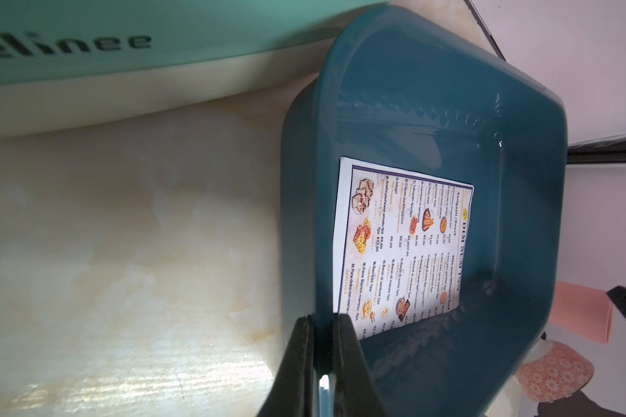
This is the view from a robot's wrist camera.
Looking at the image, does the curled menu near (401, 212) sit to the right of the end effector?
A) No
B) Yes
B
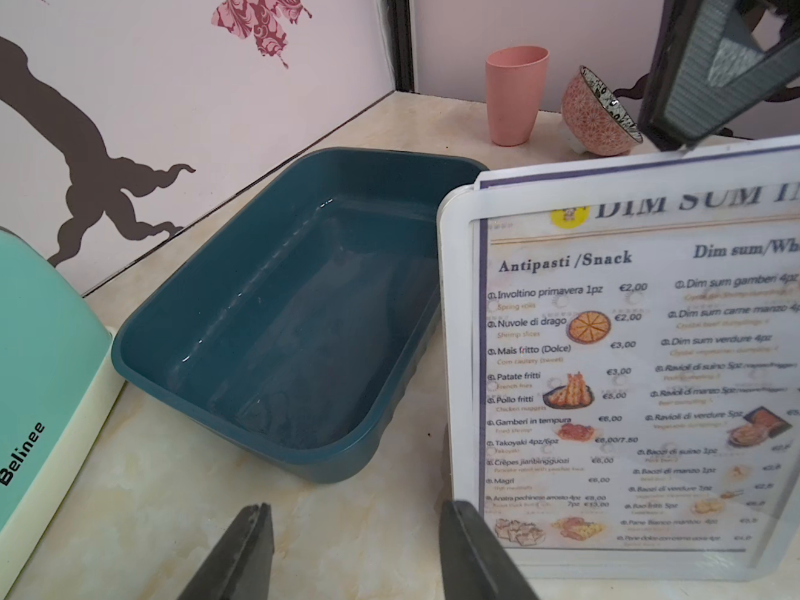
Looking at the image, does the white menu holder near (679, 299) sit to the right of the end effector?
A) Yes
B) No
A
